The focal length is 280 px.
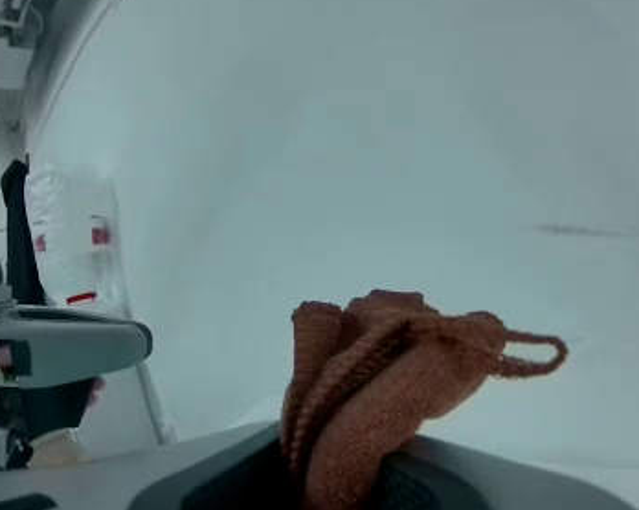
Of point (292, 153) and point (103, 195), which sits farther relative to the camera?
point (103, 195)

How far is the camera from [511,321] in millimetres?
300

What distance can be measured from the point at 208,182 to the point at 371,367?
58.4 cm

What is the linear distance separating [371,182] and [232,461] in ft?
1.228

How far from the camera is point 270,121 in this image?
47.2 centimetres

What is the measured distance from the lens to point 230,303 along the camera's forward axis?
566 mm

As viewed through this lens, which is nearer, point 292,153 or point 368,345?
point 368,345

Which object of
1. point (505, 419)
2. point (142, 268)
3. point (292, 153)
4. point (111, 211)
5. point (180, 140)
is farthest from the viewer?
point (111, 211)

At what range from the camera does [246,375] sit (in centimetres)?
55.7

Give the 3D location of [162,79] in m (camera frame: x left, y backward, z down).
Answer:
(0.423, -0.649, -0.486)

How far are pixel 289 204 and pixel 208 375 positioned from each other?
488 mm

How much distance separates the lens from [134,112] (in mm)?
741

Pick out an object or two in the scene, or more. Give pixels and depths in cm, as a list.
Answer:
- cloth [362,432]: 6.4 cm

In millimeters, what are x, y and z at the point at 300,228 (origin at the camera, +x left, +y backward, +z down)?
(32, -457, -44)

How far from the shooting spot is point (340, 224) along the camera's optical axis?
1.372ft

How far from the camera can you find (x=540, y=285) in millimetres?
281

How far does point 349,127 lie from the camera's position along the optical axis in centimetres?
39.7

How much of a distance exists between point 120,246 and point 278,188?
0.736m
